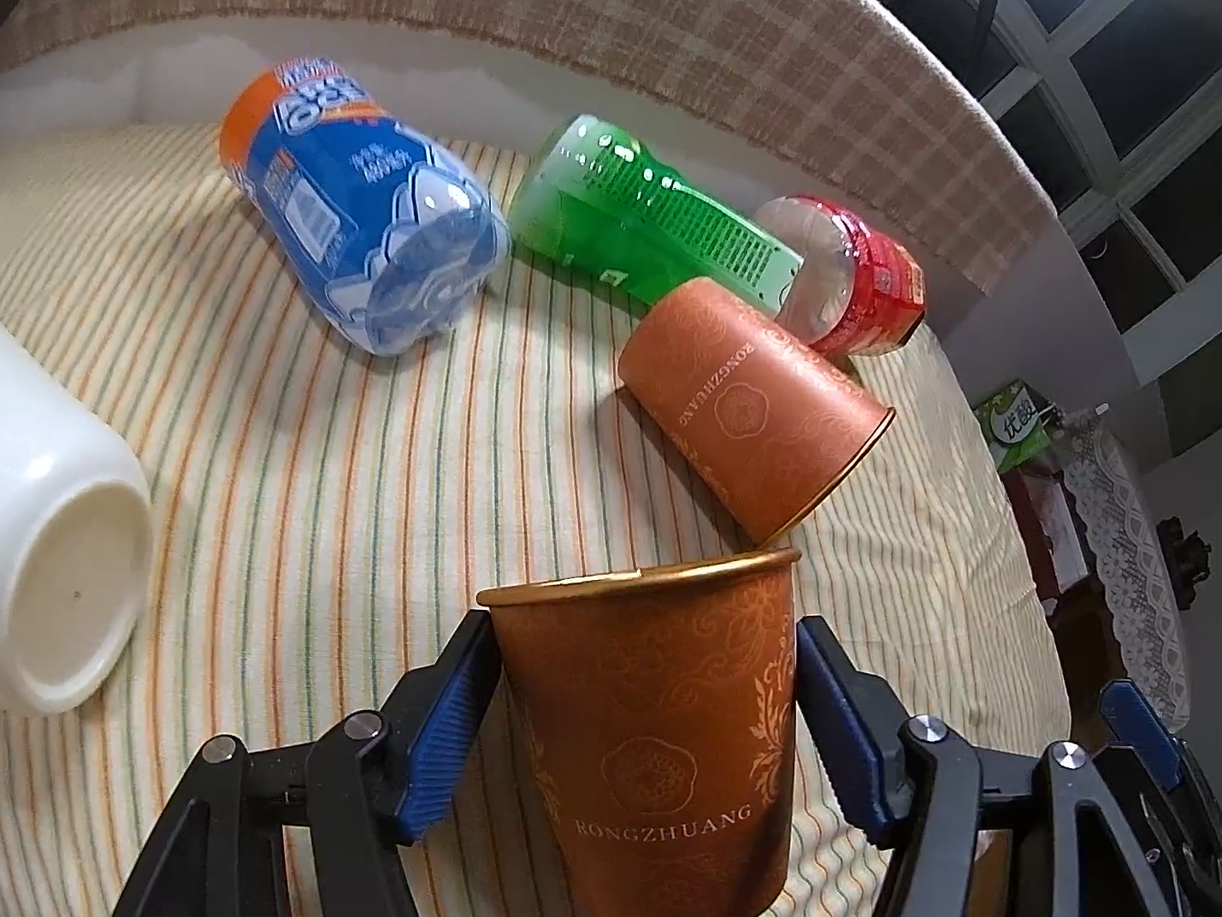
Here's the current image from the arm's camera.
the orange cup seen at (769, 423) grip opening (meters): 0.055
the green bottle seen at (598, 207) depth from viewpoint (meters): 0.182
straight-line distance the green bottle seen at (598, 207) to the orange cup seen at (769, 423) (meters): 0.106
